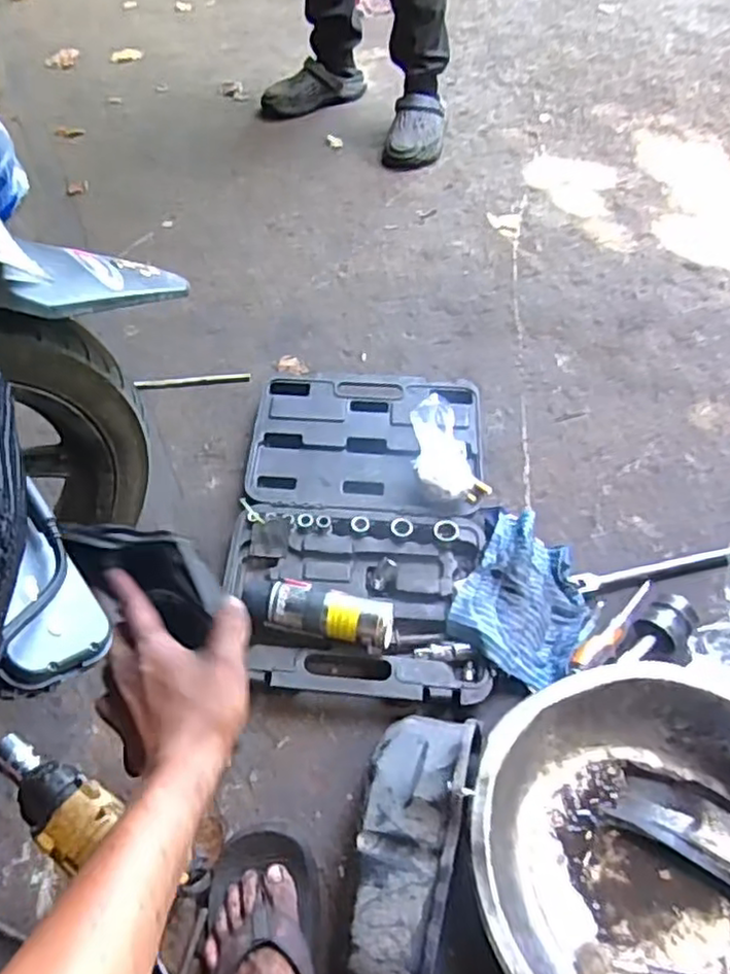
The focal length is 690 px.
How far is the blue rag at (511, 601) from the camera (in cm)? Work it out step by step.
Endpoints: (566, 547), (495, 668)
Physical span ≈ 16.7 cm
Apparent span = √((566 - 495)² + (668 - 547)²) = 140 px
Depth = focal length · physical span / apparent span = 690 · 16.7 / 140 = 82.3 cm
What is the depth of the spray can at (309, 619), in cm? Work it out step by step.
Endpoints: (242, 595), (394, 629)
Physical span ≈ 18.3 cm
Apparent span = √((394 - 242)² + (629 - 595)²) = 156 px
Depth = focal length · physical span / apparent span = 690 · 18.3 / 156 = 80.9 cm
